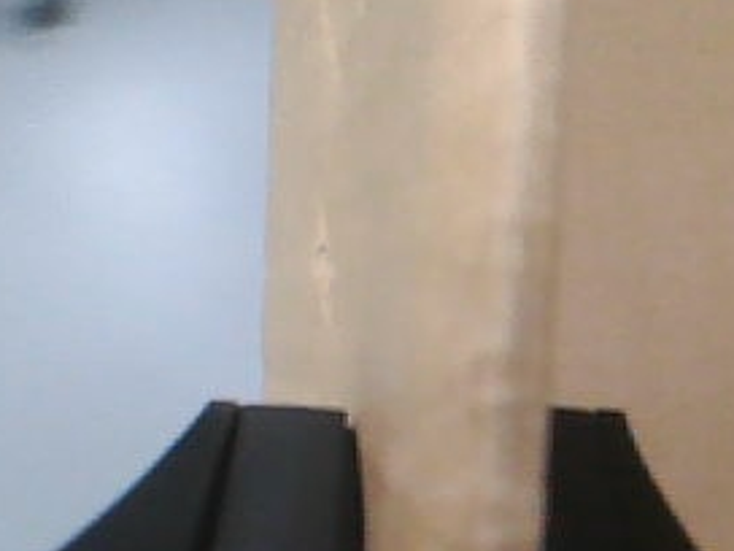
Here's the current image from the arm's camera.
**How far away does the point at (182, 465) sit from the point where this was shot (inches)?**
4.0 inches

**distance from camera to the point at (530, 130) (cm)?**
8.6 centimeters

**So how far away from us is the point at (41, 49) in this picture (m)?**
1.766 meters

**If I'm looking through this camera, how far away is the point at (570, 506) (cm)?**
9.7 centimeters

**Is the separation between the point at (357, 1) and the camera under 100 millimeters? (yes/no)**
No

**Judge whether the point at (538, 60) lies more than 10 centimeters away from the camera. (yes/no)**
No

